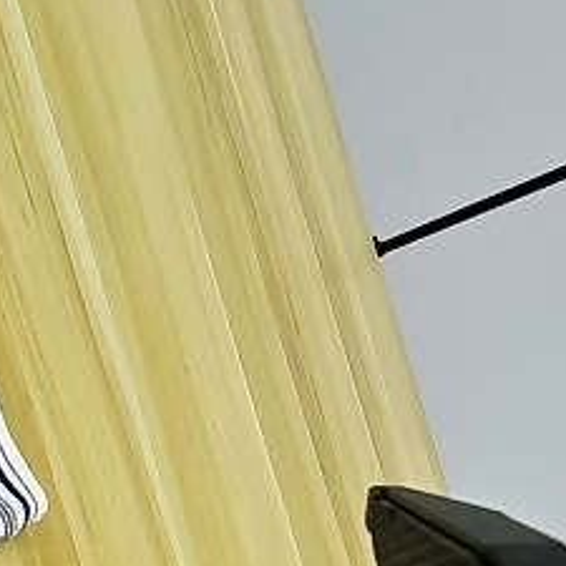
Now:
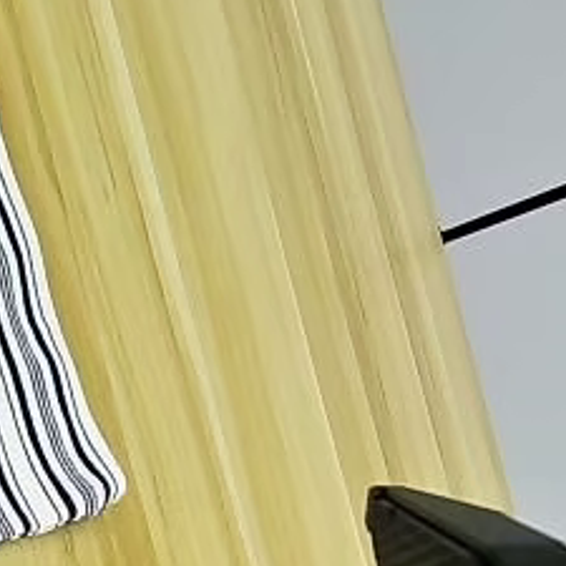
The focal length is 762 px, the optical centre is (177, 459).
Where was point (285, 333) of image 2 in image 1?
[215, 346]
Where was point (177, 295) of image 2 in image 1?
[100, 314]
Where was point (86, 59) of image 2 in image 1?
[1, 84]
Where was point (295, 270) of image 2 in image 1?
[225, 284]
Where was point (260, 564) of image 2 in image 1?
out of view
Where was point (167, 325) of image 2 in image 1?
[90, 344]
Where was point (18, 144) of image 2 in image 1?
out of view
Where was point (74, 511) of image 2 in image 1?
out of view
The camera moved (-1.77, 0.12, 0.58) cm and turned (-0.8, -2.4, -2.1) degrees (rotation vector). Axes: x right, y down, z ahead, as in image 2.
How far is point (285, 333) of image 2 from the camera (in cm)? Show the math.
In image 1: (215, 346)
Lens distortion: small
Corrected for the turn = (215, 346) rotated by (0.8, 2.4, 2.1) degrees = (252, 337)
Parallax in x = 252 - 285 = -33 px
Pixels from centre = 252 - 177 = 75 px
Depth = (focal length * move right - pixels from centre * move ahead) / parallax = (762 * (-1.77) - 75 * 0.58) / (-33) = (-1348.74 - 43.5) / (-33) = -1392.24 / (-33) = 42.2 cm
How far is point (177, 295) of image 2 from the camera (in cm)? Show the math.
In image 1: (100, 314)
Lens distortion: small
Corrected for the turn = (100, 314) rotated by (0.8, 2.4, 2.1) degrees = (138, 301)
Parallax in x = 138 - 177 = -39 px
Pixels from centre = 138 - 177 = -39 px
Depth = (focal length * move right - pixels from centre * move ahead) / parallax = (762 * (-1.77) - (-39) * 0.58) / (-39) = (-1348.74 - (-22.62)) / (-39) = -1326.12 / (-39) = 34.0 cm
